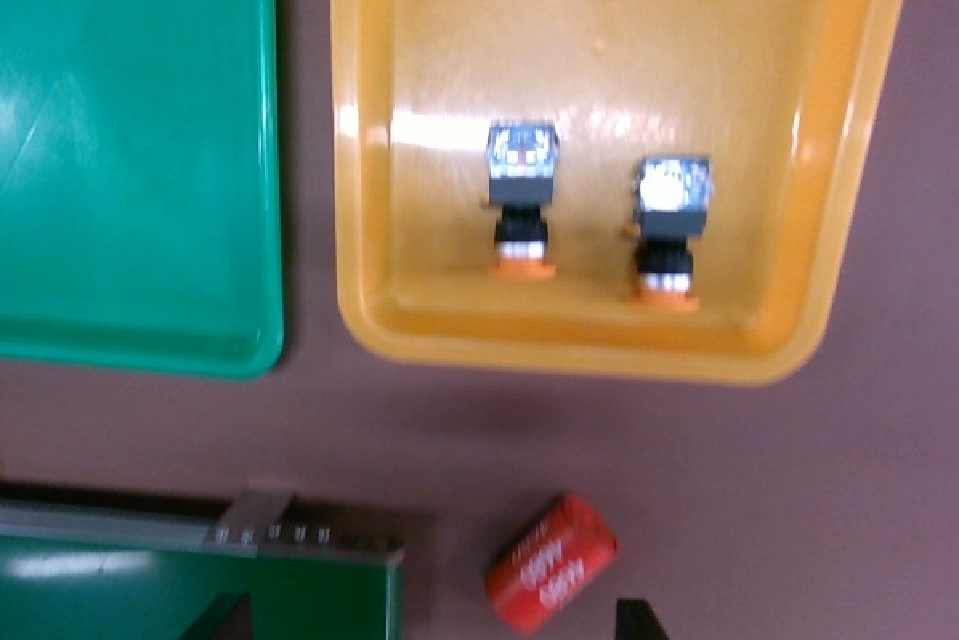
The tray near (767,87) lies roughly 31.1 centimetres from the fingertips.
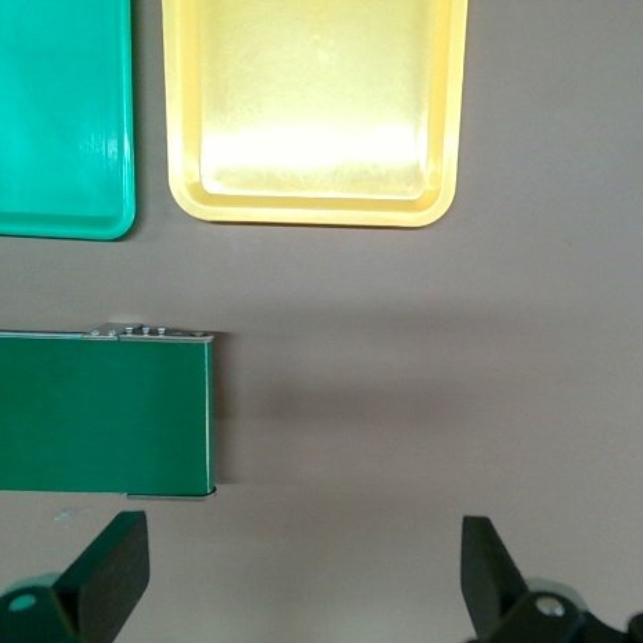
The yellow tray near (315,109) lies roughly 43.6 centimetres from the fingertips.
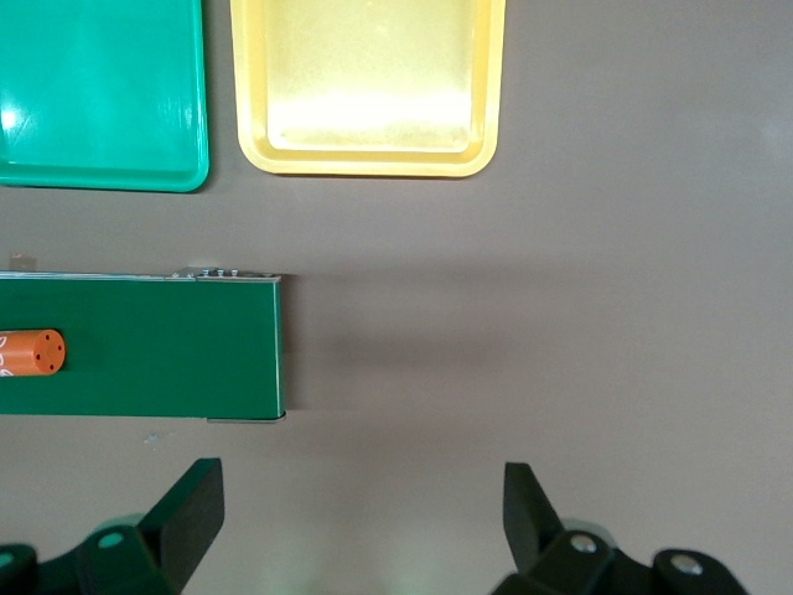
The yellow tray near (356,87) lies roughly 44.2 centimetres from the fingertips.
